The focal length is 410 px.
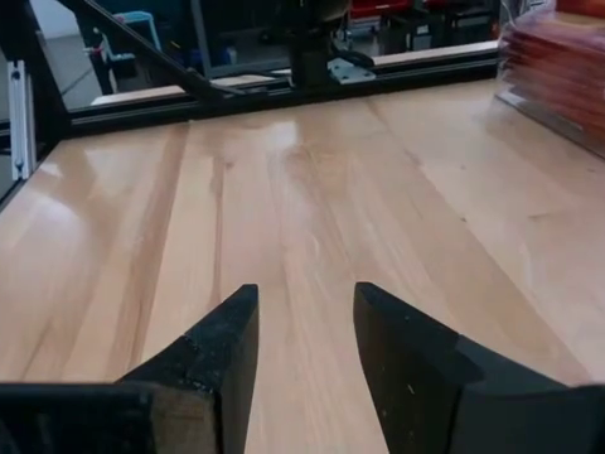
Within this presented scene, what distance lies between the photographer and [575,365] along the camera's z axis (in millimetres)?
218

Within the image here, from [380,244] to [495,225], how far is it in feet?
0.29

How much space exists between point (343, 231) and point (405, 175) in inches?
3.92

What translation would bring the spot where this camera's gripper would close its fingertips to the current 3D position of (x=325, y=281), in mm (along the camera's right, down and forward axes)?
(14, 18, 168)

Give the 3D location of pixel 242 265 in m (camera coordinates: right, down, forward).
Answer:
(-0.044, 0.028, 0.296)

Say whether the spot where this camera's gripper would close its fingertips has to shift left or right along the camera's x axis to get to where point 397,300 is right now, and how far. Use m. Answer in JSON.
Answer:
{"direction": "right", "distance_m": 0.021}

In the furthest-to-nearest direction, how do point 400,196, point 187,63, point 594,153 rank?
point 187,63, point 594,153, point 400,196

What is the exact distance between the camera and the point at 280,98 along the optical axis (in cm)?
54.8

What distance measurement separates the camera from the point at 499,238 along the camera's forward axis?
0.30m

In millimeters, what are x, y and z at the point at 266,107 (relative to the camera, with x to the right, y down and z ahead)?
(-49, -160, 550)

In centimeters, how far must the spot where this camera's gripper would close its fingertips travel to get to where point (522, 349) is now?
17.0

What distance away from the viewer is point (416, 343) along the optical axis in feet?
0.24

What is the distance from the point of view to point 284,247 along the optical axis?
1.016ft

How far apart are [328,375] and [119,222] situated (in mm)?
238

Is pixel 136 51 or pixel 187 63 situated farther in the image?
pixel 187 63

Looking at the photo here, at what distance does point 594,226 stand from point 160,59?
0.47 metres

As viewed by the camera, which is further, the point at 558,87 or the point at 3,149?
the point at 3,149

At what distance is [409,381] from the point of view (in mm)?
76

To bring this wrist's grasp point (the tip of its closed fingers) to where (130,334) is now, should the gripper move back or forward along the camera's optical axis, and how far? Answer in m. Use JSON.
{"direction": "forward", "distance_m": 0.139}

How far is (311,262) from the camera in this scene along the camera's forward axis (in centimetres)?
29.4

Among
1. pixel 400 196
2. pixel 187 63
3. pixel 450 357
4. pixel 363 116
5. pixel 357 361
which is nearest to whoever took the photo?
pixel 450 357

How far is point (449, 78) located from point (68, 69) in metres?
4.17

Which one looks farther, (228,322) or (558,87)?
(558,87)

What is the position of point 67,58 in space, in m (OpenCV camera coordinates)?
(-2.423, -1.736, 4.006)

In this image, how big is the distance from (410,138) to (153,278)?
0.30 meters

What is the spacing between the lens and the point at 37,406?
3.3cm

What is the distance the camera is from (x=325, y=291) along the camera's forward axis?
270 millimetres
